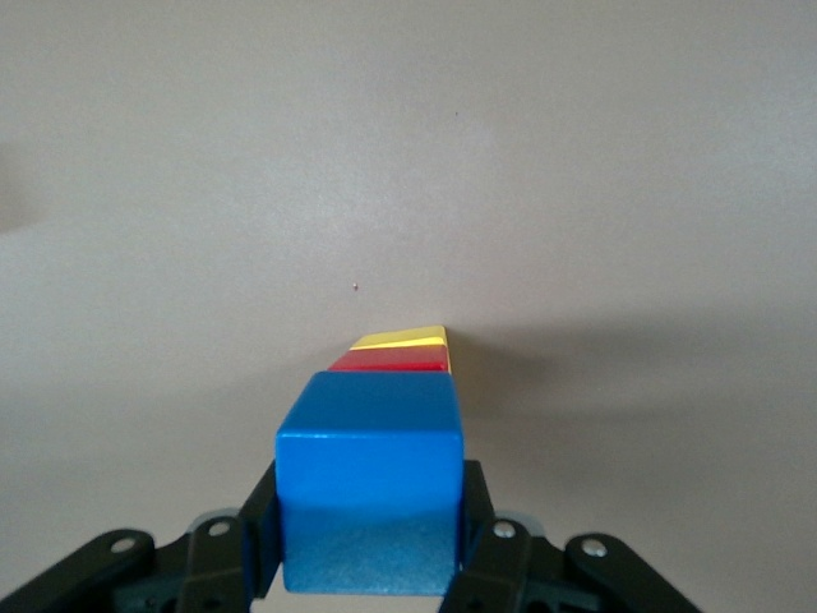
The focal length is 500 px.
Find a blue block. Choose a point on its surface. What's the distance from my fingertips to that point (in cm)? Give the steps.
Where the fingertips would meet: at (379, 488), depth ≈ 16.4 cm
Blue block: at (370, 441), depth ≈ 12.6 cm
Ahead = object depth - fingertip depth = 12.6 - 16.4 = -3.8 cm
Right of the fingertips ≈ 0.0 cm
Down from the fingertips ≈ -2.6 cm
Total distance = √(ahead² + right² + down²) = √((-3.8)² + 0.0² + (-2.6)²) = 4.6 cm
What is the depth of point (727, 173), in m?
0.274
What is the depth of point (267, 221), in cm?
29.3
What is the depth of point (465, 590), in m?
0.089
